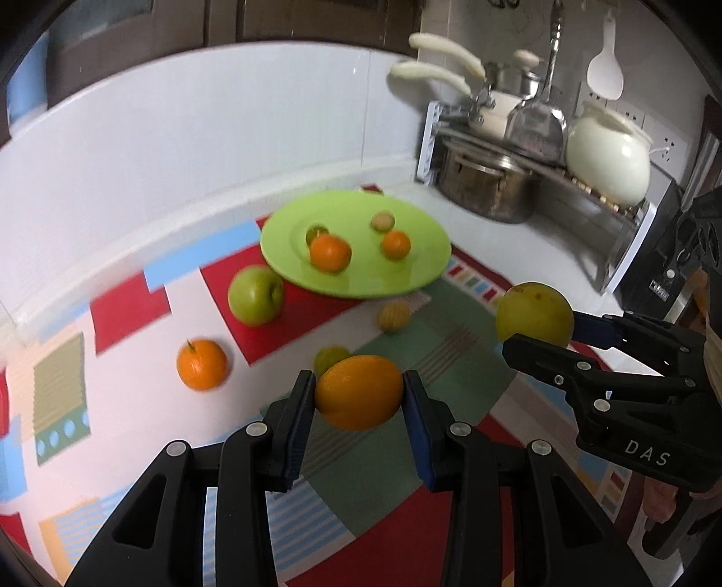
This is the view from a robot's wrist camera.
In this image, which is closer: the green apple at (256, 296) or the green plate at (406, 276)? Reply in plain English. That would be the green apple.
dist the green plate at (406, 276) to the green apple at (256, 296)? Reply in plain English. About 14.5 cm.
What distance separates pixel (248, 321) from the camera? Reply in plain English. I'd estimate 21.4 cm.
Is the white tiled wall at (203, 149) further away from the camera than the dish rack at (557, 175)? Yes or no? no
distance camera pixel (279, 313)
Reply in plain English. Roughly 23.2 cm.
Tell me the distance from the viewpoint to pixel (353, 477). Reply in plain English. Its depth is about 15.3 cm.
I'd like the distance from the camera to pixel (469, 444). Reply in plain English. Estimated at 6.6 cm.
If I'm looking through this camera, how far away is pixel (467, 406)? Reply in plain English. Looks like 19.1 cm.
